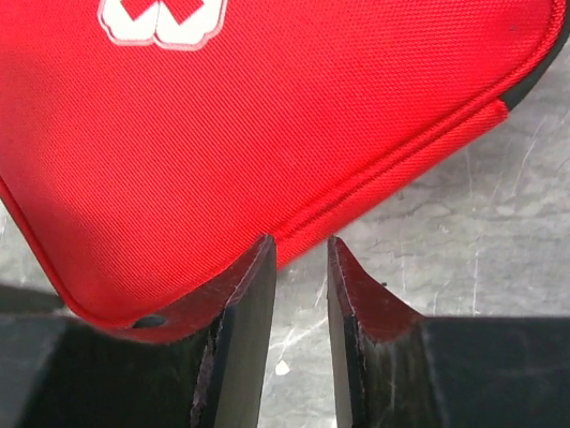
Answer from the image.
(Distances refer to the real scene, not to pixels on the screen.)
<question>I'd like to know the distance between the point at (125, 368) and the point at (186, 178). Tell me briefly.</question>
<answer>Roughly 5.3 inches in a straight line.</answer>
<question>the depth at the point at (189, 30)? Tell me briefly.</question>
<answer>Somewhere near 6.6 inches.</answer>
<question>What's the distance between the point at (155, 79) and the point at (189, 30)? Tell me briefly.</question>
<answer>Straight line: 0.9 inches.</answer>
